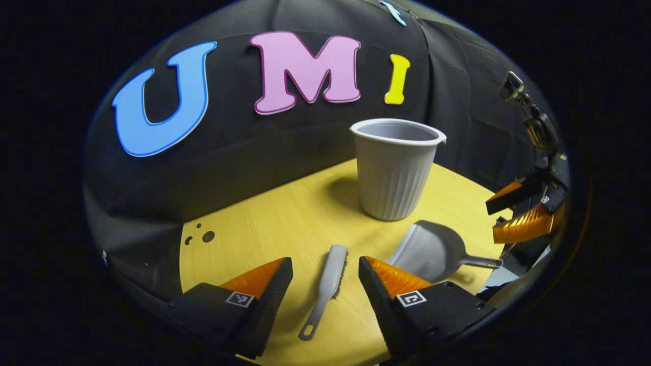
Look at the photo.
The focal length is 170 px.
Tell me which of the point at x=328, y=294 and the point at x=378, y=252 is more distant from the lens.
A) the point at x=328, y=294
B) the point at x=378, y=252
B) the point at x=378, y=252
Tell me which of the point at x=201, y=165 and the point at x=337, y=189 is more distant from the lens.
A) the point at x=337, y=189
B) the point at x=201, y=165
A) the point at x=337, y=189
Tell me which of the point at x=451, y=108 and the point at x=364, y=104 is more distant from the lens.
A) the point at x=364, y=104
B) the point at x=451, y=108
B) the point at x=451, y=108
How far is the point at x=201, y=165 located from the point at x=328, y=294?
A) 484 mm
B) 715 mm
A) 484 mm
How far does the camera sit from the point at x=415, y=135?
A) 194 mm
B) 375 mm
B) 375 mm
